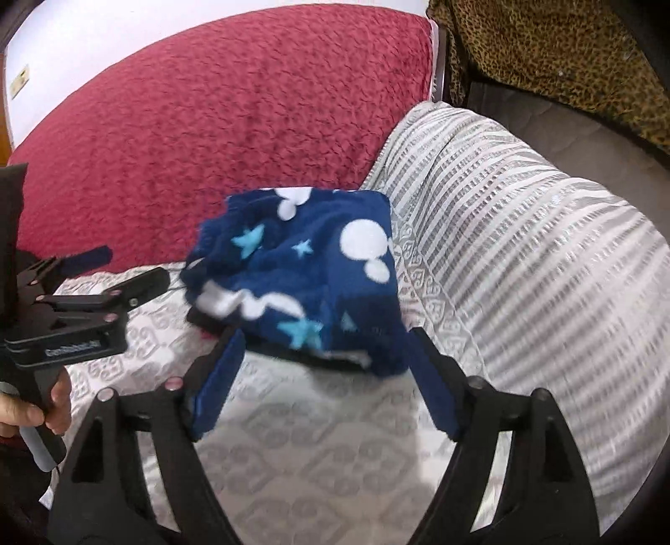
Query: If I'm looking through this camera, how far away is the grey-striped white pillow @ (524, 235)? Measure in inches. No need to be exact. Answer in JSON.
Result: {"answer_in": 9}
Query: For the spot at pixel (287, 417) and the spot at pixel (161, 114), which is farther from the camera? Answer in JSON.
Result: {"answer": "spot at pixel (161, 114)"}
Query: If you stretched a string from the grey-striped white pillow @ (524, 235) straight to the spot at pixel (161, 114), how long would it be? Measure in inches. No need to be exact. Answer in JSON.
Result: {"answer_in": 22}
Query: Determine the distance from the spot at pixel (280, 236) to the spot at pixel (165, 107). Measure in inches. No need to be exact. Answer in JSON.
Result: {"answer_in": 12}
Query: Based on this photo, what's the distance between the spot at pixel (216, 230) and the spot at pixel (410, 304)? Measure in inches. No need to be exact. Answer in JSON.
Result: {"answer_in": 11}
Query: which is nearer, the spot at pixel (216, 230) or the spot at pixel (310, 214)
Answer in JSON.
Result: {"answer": "spot at pixel (216, 230)"}
